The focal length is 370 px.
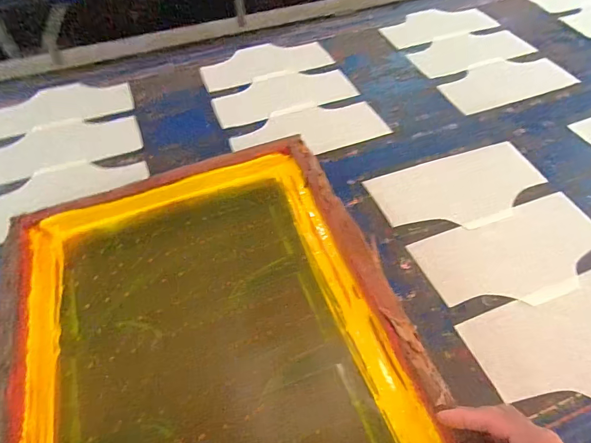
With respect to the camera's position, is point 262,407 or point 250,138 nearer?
point 262,407

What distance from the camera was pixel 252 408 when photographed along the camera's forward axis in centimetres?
44.9

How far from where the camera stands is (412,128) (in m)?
0.822

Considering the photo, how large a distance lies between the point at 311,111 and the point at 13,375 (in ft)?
2.342

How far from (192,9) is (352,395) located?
184.0cm

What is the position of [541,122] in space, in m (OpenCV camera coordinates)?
(0.531, -0.211, 0.814)

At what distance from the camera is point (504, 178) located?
715 millimetres

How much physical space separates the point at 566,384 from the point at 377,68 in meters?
0.792

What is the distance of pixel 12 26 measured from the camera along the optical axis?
1493mm

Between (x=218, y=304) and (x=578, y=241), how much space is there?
23.89 inches

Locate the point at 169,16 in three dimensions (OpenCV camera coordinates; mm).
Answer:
(-571, -922, 1762)

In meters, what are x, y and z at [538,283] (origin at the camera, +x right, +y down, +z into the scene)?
(0.385, 0.100, 0.576)

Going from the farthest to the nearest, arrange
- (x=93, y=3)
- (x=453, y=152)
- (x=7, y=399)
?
(x=93, y=3)
(x=453, y=152)
(x=7, y=399)

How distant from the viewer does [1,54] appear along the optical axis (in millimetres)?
1491

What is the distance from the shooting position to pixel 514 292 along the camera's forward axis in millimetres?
564

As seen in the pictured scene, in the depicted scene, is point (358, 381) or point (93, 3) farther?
point (93, 3)

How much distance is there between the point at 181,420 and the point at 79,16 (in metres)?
1.627

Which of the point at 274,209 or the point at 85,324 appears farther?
the point at 274,209

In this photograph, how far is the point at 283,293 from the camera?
1.812ft

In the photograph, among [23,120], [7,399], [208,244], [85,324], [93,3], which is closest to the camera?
[7,399]

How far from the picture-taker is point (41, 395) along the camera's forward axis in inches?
18.71

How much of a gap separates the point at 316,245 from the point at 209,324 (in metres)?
0.203

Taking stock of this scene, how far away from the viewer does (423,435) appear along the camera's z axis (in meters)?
0.393
